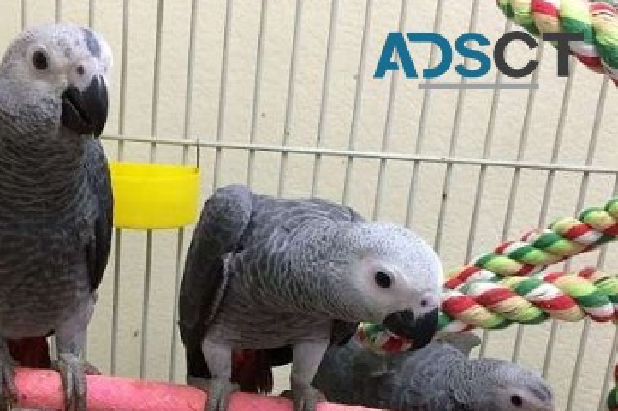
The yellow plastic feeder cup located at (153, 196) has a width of 6.8 cm.
